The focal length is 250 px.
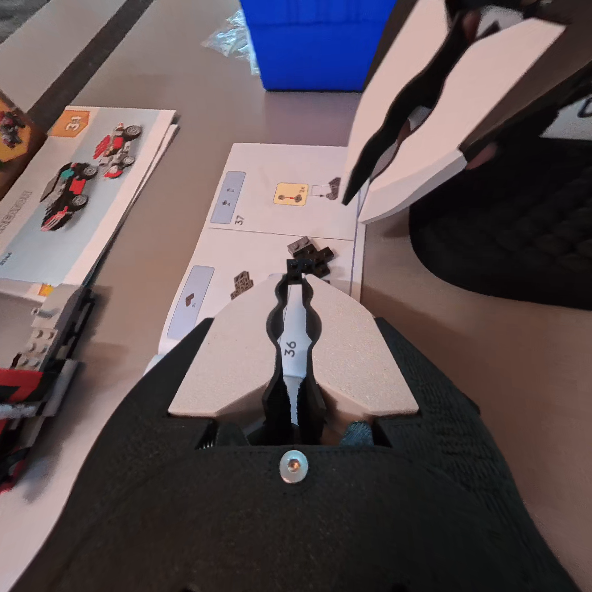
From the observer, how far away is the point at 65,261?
19.2 cm

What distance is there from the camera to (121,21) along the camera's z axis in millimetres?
344

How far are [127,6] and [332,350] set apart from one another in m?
0.58

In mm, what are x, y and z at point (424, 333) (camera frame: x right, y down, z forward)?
(79, 23, 154)

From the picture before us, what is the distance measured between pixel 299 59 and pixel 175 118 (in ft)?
0.44

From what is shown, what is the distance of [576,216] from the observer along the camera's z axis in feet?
0.50

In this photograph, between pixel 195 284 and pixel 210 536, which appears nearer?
pixel 210 536

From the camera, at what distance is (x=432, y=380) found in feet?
0.23

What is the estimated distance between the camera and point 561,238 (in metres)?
0.15

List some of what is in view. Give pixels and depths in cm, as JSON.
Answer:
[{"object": "small black plate", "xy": [296, 270], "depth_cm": 13.9}, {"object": "open booklet", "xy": [256, 205], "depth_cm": 20.3}]

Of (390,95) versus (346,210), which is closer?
(390,95)

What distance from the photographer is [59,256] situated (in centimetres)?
19.5

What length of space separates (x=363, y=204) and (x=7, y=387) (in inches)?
8.16

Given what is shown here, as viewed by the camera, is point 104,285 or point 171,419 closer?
point 171,419

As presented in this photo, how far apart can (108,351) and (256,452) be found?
16.5cm

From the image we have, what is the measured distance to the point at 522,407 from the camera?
135mm

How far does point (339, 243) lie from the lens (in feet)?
0.60

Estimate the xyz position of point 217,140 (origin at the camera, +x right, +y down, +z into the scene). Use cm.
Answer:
(-7.4, -14.8, 23.6)
